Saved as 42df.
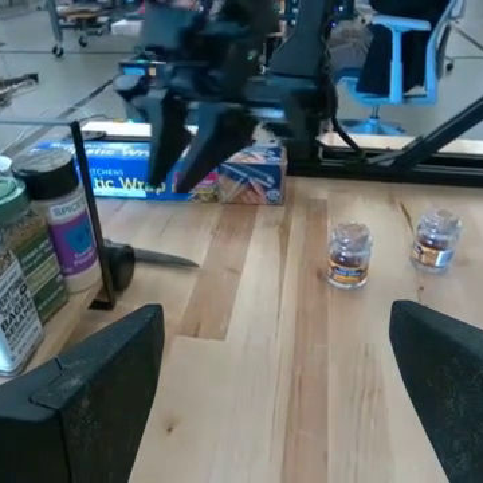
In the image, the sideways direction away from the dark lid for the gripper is right.
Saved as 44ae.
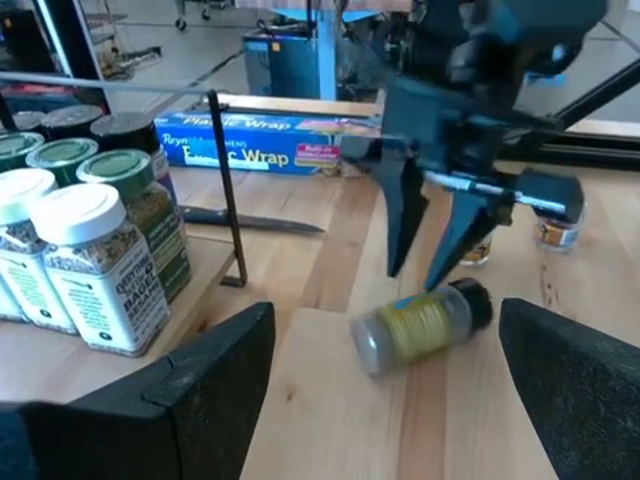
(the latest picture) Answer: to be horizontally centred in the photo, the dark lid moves left.
